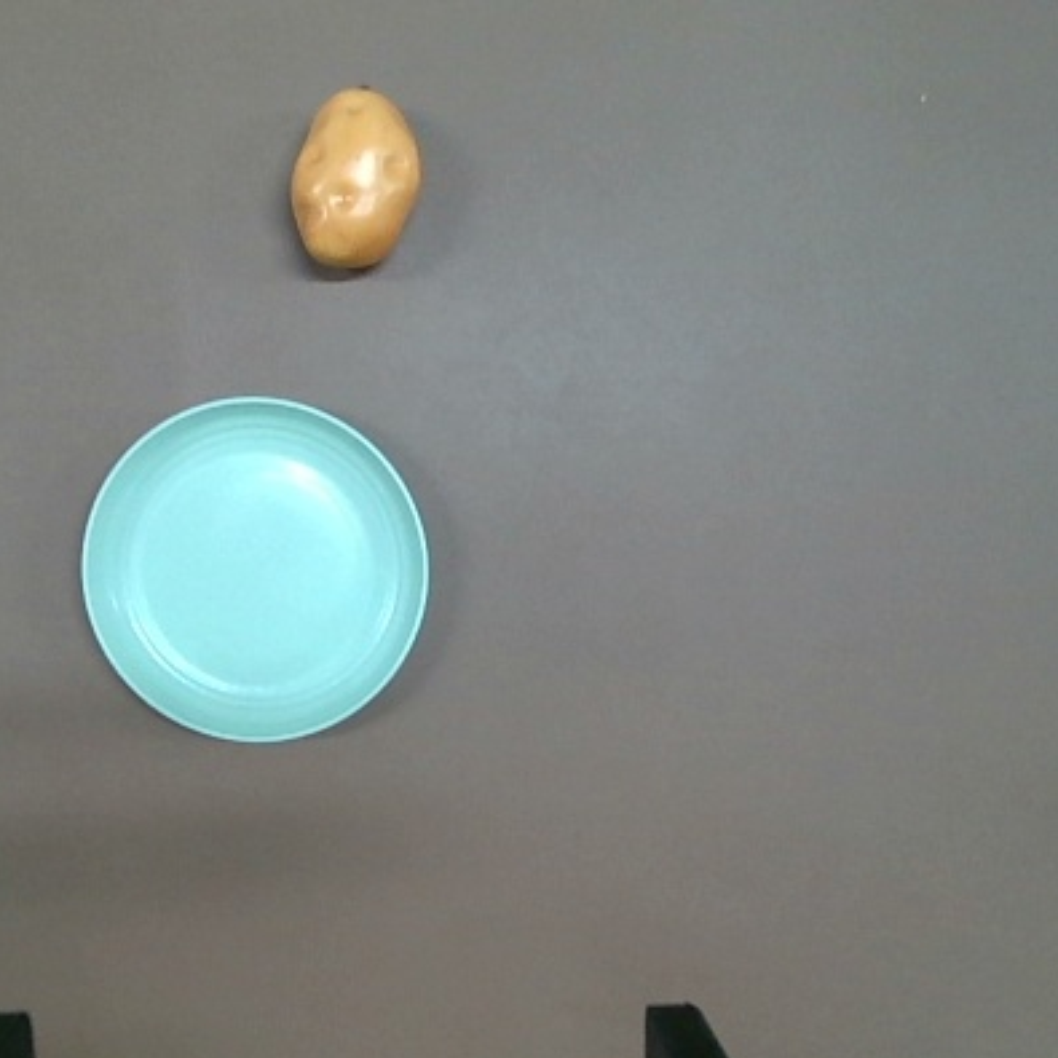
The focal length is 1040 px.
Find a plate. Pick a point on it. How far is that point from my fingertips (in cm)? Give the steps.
Where the fingertips would meet: at (351, 999), depth ≈ 15.5 cm
Plate: at (253, 542), depth ≈ 60.7 cm
Forward = object depth - fingertip depth = 60.7 - 15.5 = 45.2 cm
Right of the fingertips ≈ -8.6 cm
Down from the fingertips ≈ -11.4 cm
Distance = sqrt(forward^2 + right^2 + down^2) = sqrt(45.2^2 + (-8.6)^2 + (-11.4)^2) = 47.4 cm
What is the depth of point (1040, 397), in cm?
62.6
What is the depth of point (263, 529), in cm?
60.6
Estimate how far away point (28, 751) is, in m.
0.628
